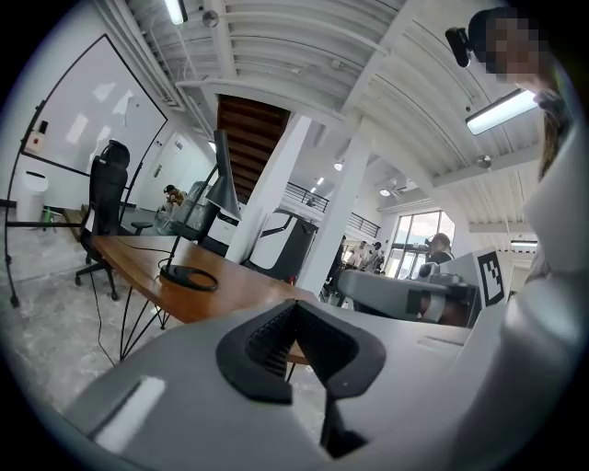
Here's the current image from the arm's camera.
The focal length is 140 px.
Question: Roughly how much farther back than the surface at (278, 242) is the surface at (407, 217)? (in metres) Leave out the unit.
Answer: 4.99

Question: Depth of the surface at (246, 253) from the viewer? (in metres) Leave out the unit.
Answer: 2.21

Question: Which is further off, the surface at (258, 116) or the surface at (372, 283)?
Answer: surface at (258, 116)

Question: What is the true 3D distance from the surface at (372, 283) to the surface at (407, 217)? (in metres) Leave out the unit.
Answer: 9.37

